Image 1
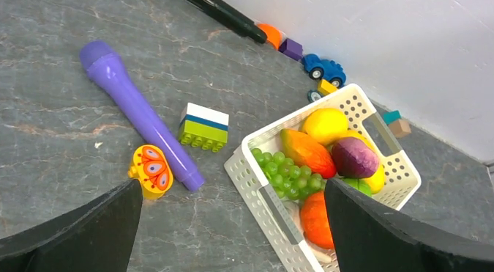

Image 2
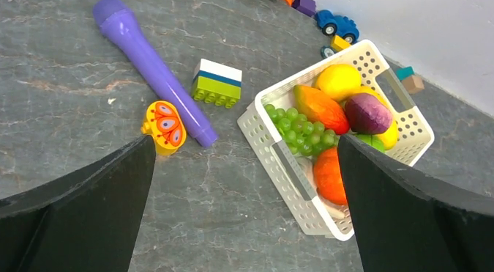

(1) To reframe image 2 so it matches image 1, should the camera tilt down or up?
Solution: up
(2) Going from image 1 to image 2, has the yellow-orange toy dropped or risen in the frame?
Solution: risen
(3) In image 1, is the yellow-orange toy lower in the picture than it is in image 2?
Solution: yes
